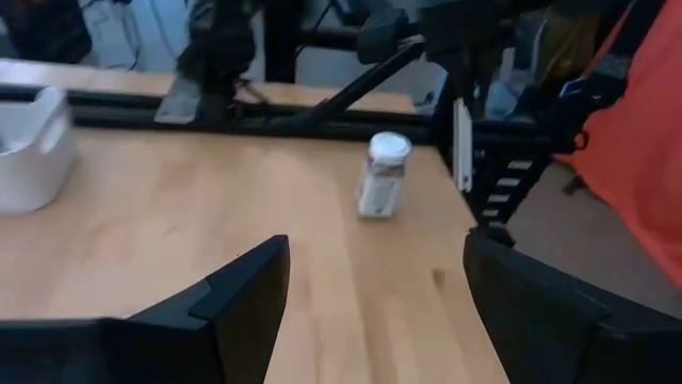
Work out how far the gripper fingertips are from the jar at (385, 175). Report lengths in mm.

286mm

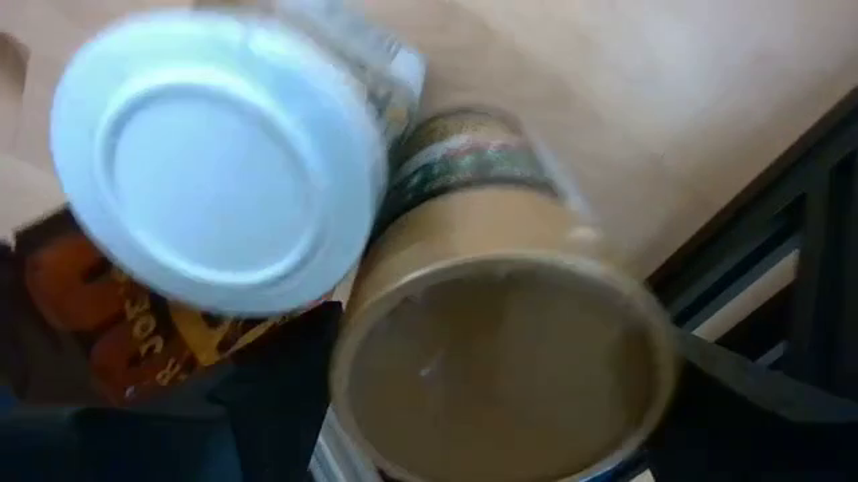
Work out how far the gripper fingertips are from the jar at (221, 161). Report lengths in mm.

70mm

